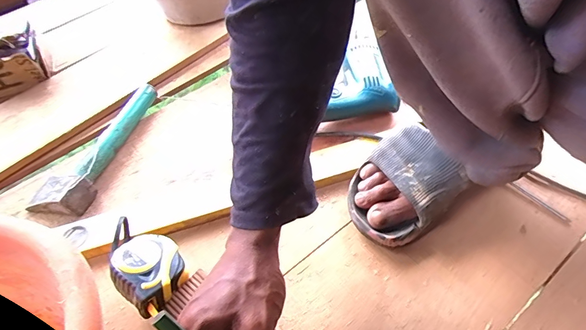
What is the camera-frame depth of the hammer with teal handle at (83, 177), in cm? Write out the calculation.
Opposite edges: (155, 87), (30, 212)
Physical span across the line of sight ≈ 27.9 cm
Span in pixels = sqrt((155 - 30)^2 + (212 - 87)^2) = 177 px
Focal length ≈ 370 px
Distance = focal length * physical span / span in pixels = 370 * 27.9 / 177 = 58.3 cm
